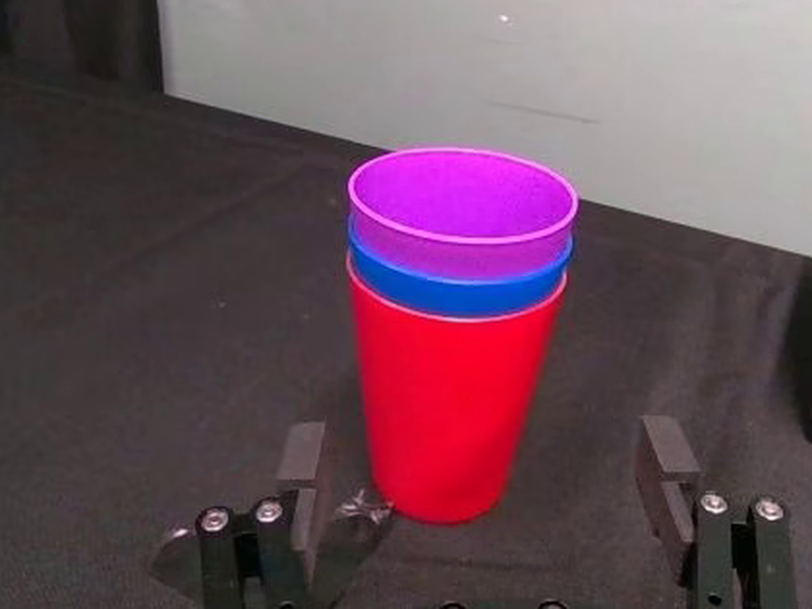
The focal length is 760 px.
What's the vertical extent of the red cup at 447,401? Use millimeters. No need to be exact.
Around 79 mm.

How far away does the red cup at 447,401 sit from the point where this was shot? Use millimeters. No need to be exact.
Around 207 mm.

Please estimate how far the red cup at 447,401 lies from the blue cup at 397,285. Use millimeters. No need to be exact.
Around 38 mm.

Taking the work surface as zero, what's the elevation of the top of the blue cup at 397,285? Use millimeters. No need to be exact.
Around 91 mm.

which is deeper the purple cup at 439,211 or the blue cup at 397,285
The purple cup.

